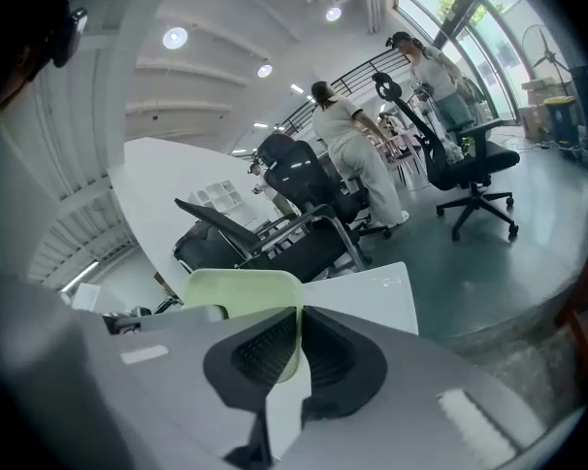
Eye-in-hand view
Can you measure pixel (304, 122) to pixel (291, 182) in m?
Answer: 5.76 metres.
Is the distance from the camera to pixel (408, 289) greater than the distance to pixel (304, 122)? Reply YES or NO.
Answer: NO.
What distance separates pixel (207, 155) from the camera in m?
Answer: 2.92 metres.
